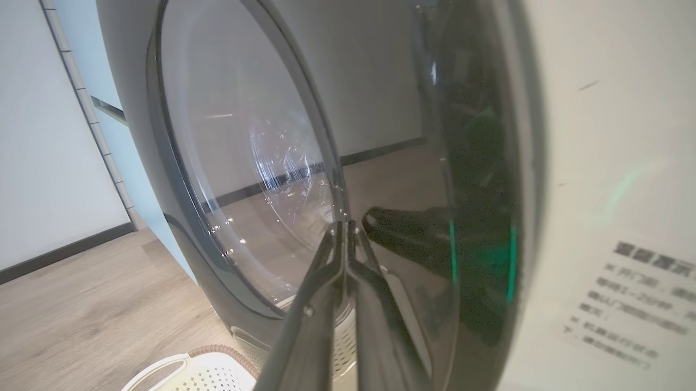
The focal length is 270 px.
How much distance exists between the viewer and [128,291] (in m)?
0.754

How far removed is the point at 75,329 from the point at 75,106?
26.07 inches

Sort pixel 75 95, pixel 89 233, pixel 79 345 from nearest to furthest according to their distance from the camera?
pixel 79 345, pixel 75 95, pixel 89 233

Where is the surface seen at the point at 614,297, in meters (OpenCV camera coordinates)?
(0.079, 0.030, 0.073)

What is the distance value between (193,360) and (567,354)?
51.6 centimetres

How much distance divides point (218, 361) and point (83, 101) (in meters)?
0.914

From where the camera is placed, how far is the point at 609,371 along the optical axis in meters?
0.082

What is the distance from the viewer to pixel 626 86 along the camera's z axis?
0.058 meters

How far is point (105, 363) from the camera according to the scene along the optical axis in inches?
22.19

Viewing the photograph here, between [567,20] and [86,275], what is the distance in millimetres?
1196

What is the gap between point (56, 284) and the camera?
77.4 cm

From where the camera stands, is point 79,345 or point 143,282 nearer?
point 79,345

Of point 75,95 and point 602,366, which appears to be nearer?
point 602,366

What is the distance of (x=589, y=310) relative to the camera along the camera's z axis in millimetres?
78

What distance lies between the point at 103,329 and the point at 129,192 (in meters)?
0.485

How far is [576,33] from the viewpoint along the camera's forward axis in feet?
0.199

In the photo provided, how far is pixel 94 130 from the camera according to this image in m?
0.838

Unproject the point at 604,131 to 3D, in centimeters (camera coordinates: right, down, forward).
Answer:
(6.5, -1.6, 6.3)

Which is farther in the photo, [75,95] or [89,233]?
[89,233]

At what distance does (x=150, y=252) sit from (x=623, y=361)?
3.760 feet

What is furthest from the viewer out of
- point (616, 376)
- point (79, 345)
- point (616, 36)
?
point (79, 345)

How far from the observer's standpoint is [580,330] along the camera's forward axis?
8.3 cm

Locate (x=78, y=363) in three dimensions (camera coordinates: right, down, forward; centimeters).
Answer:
(-60.1, 37.8, 56.0)
